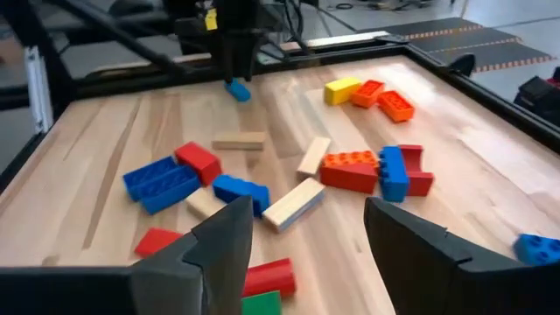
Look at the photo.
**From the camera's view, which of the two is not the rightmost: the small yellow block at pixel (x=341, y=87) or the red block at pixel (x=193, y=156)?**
The red block.

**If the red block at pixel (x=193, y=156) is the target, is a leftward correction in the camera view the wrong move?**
No.

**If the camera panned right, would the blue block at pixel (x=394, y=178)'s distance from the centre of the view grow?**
No.

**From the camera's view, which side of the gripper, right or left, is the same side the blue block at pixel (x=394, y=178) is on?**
Right.

